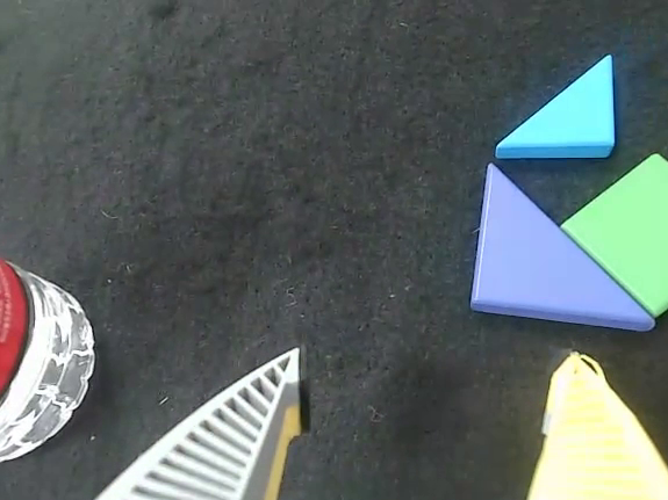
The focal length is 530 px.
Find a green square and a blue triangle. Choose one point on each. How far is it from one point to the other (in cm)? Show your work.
Green square: pixel (646, 232), depth ≈ 14.4 cm
Blue triangle: pixel (570, 116), depth ≈ 16.2 cm
Offset across the image ≈ 3.9 cm
Depth offset = 16.2 − 14.4 = 1.8 cm
Total distance = √(offset across the image² + depth offset²) = √(3.9² + 1.8²) = 4.3 cm
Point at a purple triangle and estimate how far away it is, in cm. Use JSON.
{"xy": [530, 273], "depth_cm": 14.7}
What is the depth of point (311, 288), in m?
0.171
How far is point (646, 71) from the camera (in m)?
0.171
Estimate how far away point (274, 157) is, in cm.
19.1
